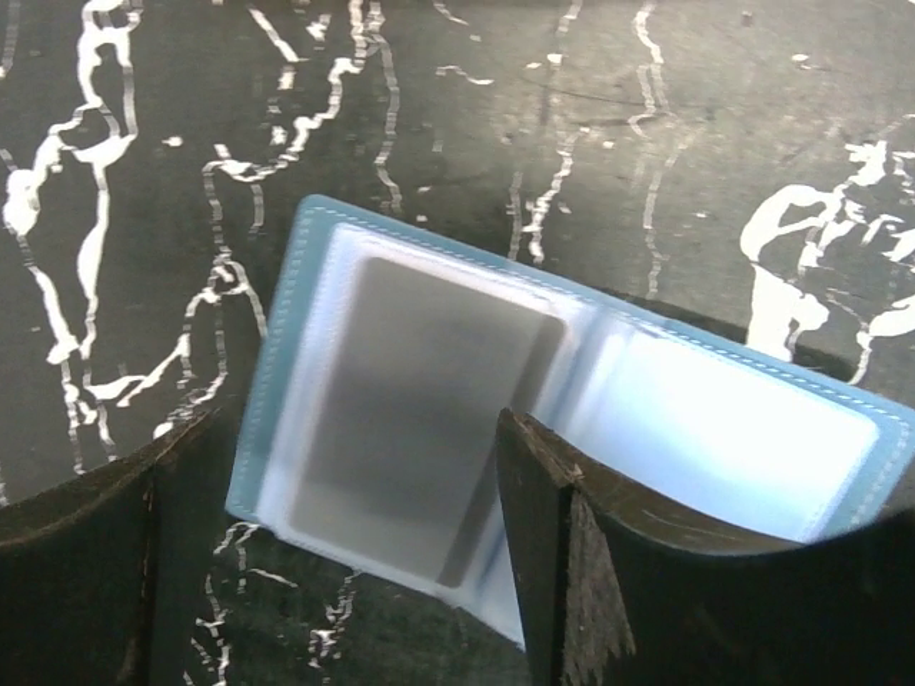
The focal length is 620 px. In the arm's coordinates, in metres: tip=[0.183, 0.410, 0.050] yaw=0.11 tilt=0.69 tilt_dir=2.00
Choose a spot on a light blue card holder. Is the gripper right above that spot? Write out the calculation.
Light blue card holder: pixel (431, 335)
Spot straight below the gripper: (390, 389)
Offset right in the image: about 0.012 m
Offset up in the image: about 0.016 m
Image right, in the arm's axes = (cos(yaw), sin(yaw)) = (cos(0.11), sin(0.11)) = (0.994, 0.110)
Image up, in the arm's axes = (-sin(yaw), cos(yaw)) = (-0.110, 0.994)
Move = offset right * image right + offset up * image up = 0.012 * (0.994, 0.110) + 0.016 * (-0.110, 0.994) = (0.010, 0.017) m
New position = tip + move = (0.183, 0.410) + (0.010, 0.017) = (0.193, 0.427) m
Length of the move = sqrt(0.010^2 + 0.017^2) = 0.01972 m
Lined up (within 0.02 m)? 0.01972 < 0.02, so yes
